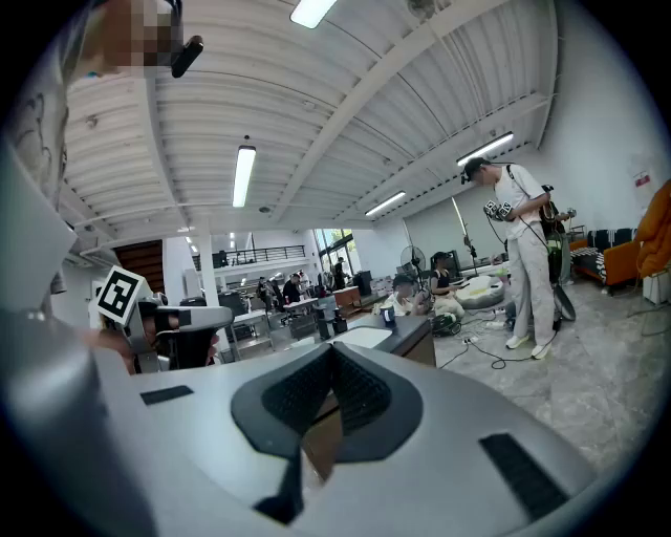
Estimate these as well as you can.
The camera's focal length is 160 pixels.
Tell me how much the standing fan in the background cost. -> Can't tell from the photo.
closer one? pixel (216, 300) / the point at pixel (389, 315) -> The point at pixel (389, 315)
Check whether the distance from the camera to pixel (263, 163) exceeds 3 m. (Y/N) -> N
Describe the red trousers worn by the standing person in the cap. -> The trousers are white, not red.
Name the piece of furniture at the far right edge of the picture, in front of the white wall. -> An orange chair.
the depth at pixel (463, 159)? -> 2.01 m
